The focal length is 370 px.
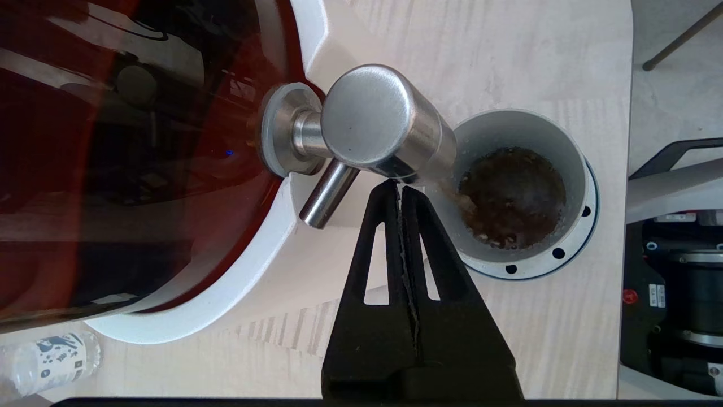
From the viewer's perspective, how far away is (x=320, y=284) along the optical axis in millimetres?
192

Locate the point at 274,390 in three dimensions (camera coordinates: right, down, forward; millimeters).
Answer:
(-100, 208, 414)

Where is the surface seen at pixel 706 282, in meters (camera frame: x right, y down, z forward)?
(0.656, 0.145, 0.696)

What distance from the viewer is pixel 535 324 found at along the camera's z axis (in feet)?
1.005

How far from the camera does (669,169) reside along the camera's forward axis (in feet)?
2.315

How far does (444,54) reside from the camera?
353 mm

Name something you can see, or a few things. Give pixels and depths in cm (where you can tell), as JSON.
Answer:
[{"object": "grey cup", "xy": [511, 125], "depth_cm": 19.4}, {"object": "small labelled bottle", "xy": [48, 362], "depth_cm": 50.1}, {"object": "round perforated drip tray", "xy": [587, 217]}, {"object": "brushed-steel dispenser tap", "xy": [378, 119], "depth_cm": 8.1}]

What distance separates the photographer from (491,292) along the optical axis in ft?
1.063

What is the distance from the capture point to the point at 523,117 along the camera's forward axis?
18.2 cm

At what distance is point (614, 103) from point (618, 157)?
0.149 feet

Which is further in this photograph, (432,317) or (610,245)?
(610,245)

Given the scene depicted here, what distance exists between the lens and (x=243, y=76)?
0.383ft

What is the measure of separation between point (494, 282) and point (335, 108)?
0.282 meters

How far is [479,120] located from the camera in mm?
187

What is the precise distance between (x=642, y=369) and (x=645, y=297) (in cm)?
14.0

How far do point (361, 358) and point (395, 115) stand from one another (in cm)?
5.1

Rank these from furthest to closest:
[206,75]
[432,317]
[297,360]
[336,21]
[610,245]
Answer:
[297,360], [610,245], [336,21], [206,75], [432,317]

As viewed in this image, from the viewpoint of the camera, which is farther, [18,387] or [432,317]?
[18,387]
